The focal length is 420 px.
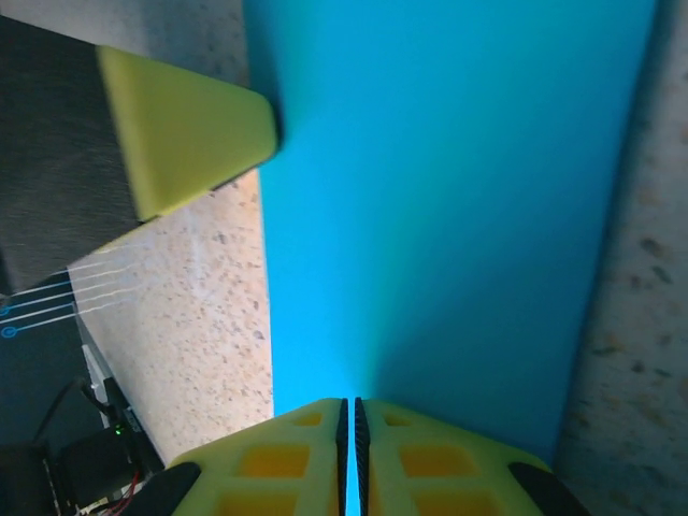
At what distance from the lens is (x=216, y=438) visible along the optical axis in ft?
0.751

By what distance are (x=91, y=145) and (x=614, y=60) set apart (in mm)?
90

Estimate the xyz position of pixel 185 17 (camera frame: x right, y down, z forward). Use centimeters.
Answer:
(-5.2, -8.0, 13.6)

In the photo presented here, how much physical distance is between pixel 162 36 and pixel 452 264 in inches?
5.67

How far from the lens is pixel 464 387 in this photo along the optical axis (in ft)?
0.260

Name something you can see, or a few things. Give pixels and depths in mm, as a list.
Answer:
- sheet (452, 194): 72 mm

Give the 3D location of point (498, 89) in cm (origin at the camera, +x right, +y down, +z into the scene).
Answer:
(2.3, -2.6, 6.2)

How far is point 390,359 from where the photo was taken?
0.306ft

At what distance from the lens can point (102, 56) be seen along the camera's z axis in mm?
80

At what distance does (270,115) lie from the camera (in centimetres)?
10.6

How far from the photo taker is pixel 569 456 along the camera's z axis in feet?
0.231

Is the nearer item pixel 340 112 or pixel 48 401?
pixel 340 112

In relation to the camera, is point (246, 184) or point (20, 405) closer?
point (246, 184)

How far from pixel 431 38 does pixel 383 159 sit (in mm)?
23

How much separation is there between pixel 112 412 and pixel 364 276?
0.503 meters

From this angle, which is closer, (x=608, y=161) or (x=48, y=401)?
(x=608, y=161)

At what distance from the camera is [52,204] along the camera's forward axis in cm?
8.6

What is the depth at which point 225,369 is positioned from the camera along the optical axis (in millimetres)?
189
